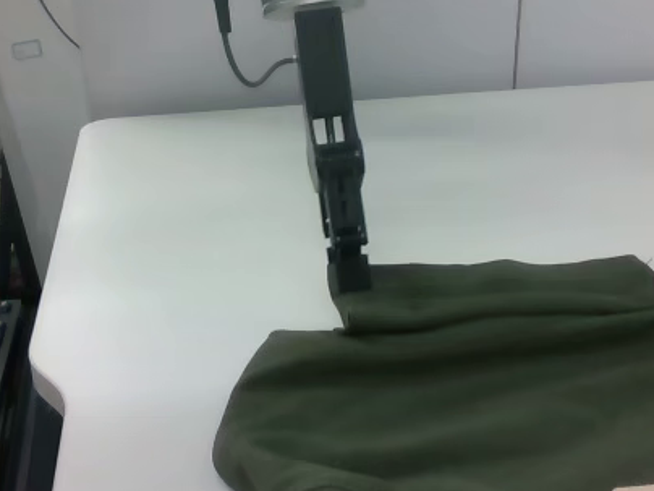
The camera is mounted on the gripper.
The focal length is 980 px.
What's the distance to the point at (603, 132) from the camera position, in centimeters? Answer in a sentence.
In camera coordinates, the point at (603, 132) has a depth of 80.2 centimeters.

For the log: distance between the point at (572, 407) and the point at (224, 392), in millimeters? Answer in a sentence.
The Euclidean distance from the point at (572, 407) to the point at (224, 392) measures 165 millimeters.

